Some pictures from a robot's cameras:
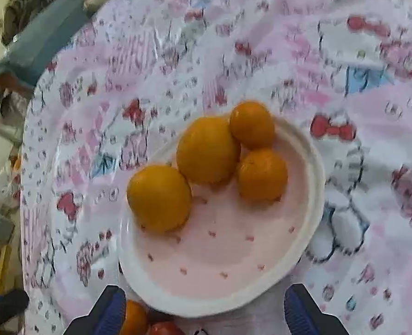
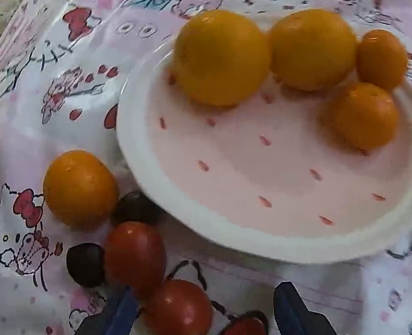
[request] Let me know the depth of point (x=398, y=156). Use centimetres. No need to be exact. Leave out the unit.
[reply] 15
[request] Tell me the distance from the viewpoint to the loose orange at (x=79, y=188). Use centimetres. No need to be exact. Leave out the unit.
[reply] 13
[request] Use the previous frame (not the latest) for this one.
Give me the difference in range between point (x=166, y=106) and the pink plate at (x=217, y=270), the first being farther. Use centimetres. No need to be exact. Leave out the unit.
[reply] 13
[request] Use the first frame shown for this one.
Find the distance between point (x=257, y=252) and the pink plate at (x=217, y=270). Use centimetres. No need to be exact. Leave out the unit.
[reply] 4
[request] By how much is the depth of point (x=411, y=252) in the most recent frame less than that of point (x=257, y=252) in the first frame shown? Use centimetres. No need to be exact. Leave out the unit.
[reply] 9
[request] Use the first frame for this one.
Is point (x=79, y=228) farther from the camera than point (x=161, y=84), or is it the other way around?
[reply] point (x=161, y=84)
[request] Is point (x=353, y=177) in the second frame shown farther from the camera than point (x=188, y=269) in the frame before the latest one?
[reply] No
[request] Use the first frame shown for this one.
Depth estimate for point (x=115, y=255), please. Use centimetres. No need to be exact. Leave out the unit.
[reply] 28
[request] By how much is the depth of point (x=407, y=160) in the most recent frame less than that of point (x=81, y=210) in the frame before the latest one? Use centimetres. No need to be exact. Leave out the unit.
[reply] 19
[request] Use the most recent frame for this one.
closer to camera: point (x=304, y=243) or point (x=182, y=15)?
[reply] point (x=304, y=243)
